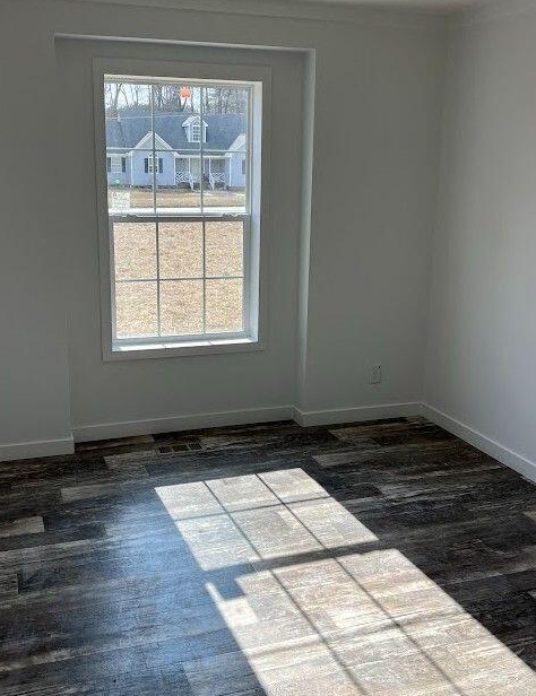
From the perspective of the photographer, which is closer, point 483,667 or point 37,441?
point 483,667

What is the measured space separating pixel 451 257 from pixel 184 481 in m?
2.27

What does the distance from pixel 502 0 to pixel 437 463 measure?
8.87ft

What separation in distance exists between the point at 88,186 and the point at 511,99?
98.2 inches

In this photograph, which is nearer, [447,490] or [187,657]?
[187,657]

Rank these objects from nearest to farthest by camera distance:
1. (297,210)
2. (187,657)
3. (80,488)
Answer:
1. (187,657)
2. (80,488)
3. (297,210)

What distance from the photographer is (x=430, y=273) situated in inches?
194

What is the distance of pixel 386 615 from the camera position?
2851 millimetres

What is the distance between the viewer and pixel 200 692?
2.40 metres

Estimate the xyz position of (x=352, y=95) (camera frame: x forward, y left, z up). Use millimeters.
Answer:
(4442, -531, 1597)

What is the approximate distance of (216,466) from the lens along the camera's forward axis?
418 centimetres

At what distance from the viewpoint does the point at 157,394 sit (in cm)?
461

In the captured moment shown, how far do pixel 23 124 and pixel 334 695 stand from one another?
3.18 metres

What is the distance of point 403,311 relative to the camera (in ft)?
16.2

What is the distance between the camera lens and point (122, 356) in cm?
444

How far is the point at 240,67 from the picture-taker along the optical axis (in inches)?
169

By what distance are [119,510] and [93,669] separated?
1193 mm

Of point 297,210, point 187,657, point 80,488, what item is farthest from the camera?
point 297,210

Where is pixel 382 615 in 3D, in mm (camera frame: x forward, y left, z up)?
(2851, -452, -1056)

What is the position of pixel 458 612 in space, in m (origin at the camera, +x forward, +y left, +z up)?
(2.88, -0.76, -1.05)

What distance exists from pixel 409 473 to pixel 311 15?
9.16 ft

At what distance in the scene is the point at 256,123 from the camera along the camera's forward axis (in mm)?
4450

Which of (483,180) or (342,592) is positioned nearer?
(342,592)
